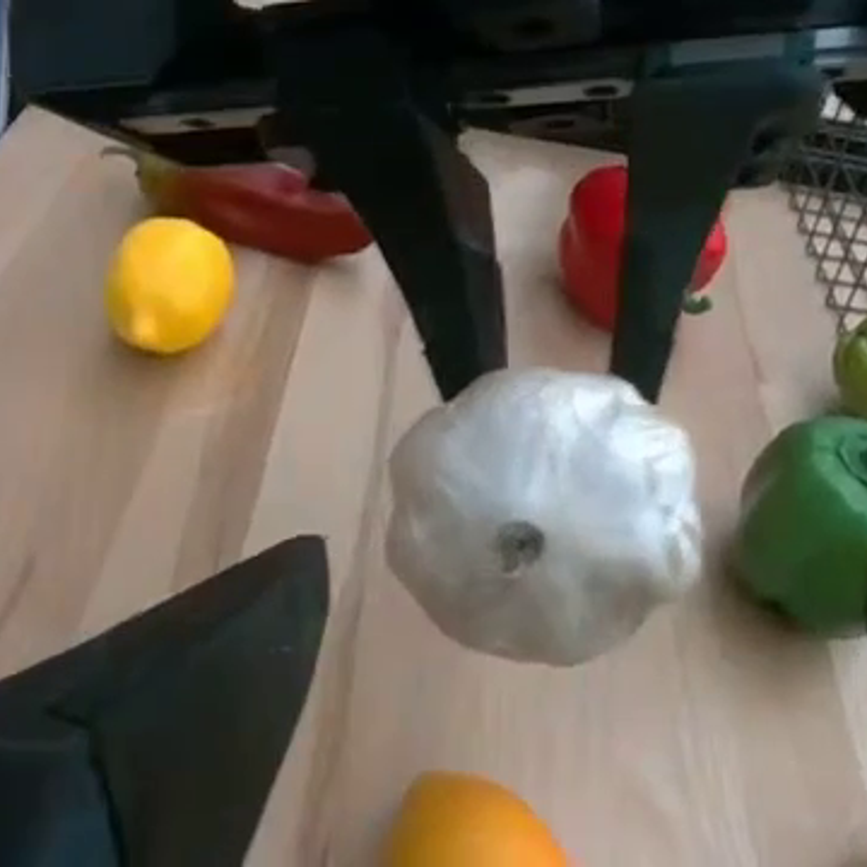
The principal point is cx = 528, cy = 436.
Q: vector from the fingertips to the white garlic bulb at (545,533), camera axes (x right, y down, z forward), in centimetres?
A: (-0.9, -0.5, -0.2)
